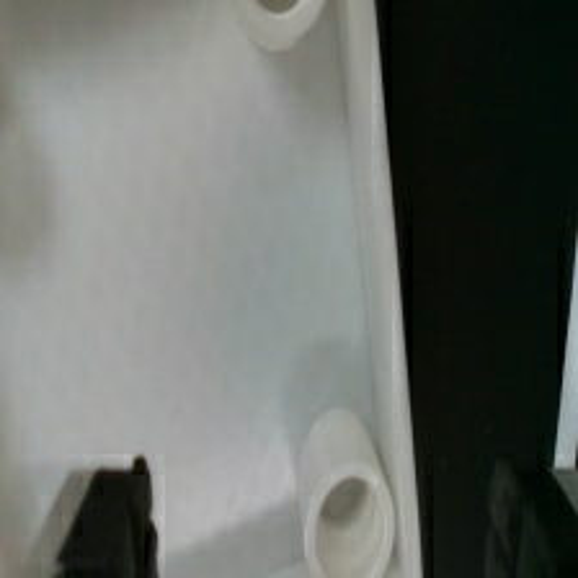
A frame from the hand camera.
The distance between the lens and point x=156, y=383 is 6.3 in.
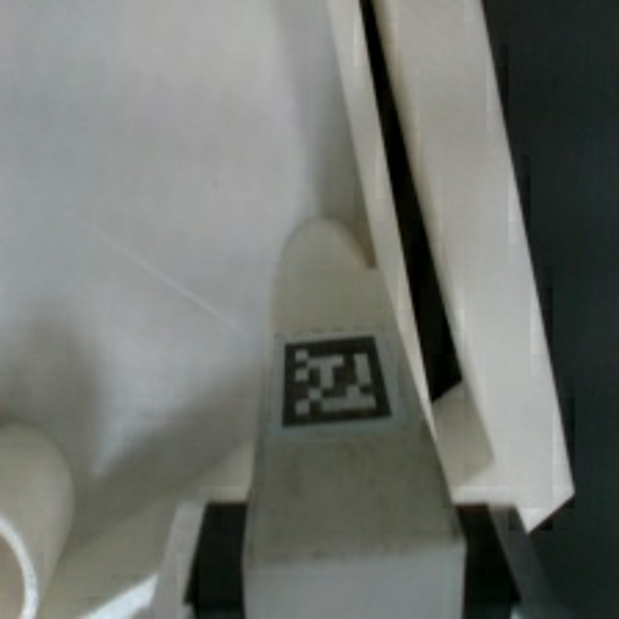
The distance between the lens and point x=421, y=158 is 4.5 in.
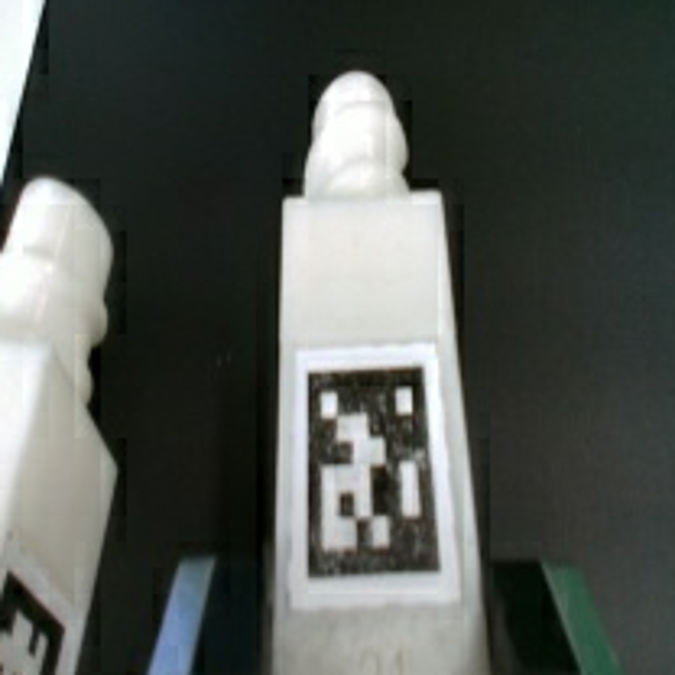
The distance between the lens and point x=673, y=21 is 6.4 in.
